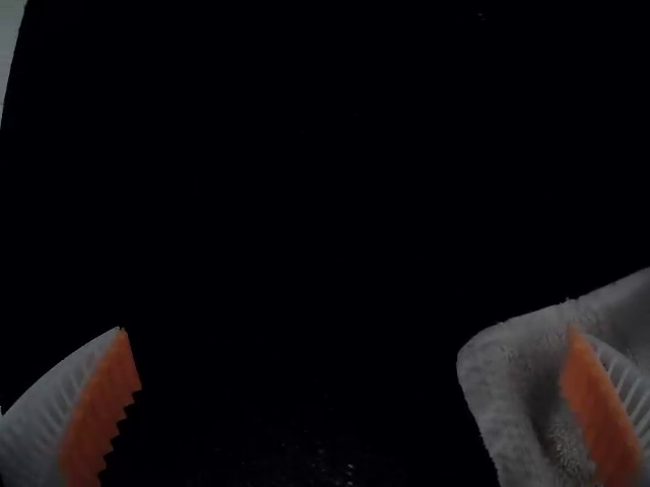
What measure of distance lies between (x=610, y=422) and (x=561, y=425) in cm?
8.4

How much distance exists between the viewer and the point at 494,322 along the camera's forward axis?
0.686 ft

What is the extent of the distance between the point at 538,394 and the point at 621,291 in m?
0.051

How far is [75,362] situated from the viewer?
10.3 cm

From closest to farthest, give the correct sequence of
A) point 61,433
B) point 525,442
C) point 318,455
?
point 61,433
point 525,442
point 318,455

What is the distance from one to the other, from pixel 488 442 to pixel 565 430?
0.027 meters

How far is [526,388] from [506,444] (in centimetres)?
2.3

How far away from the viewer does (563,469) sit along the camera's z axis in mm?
163

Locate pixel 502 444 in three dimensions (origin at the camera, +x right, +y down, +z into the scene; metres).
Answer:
(0.048, 0.063, 0.168)

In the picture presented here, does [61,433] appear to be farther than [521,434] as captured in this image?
No

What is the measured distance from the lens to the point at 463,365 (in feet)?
0.636

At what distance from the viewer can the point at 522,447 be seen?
16.3cm

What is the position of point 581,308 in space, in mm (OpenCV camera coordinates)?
(84, 20, 190)

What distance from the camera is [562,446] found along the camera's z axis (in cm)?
16.6

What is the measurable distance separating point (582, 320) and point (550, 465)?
0.056 metres

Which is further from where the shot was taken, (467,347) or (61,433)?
(467,347)

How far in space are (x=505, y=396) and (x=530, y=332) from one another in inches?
1.04

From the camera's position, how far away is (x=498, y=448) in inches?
6.64

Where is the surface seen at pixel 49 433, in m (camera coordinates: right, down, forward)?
(-0.057, 0.034, 0.084)

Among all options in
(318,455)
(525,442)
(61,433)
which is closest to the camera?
(61,433)

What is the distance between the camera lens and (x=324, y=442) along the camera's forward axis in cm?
21.2

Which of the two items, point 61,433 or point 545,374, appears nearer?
point 61,433

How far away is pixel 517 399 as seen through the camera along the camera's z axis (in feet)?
0.575
